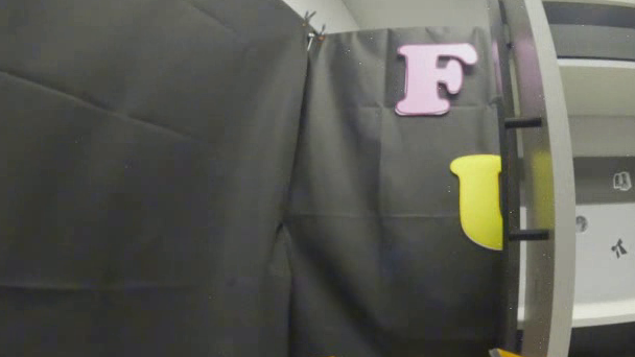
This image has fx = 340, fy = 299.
Prompt: What is the distance between the camera and the spot at 201,337?
Response: Approx. 724 millimeters.

Prompt: Can you tell how far the spot at 167,184 is from the camera?
Response: Approx. 756 millimeters.

Prompt: How far is the spot at 167,184 from the spot at 201,337?
Response: Approx. 429 millimeters.

Prompt: What's the z-distance of the spot at 300,145 from the camera?
Response: Approx. 1190 millimeters.

